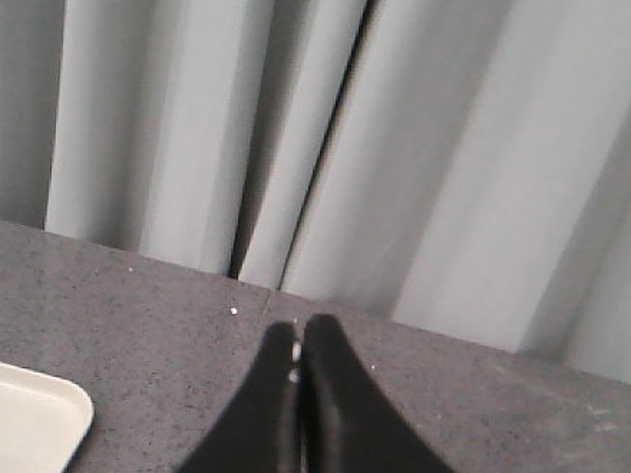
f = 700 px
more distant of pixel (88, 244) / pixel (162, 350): Pixel (88, 244).
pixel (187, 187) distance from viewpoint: 0.66m.
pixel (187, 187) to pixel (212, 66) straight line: 0.12m.
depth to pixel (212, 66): 0.60m.
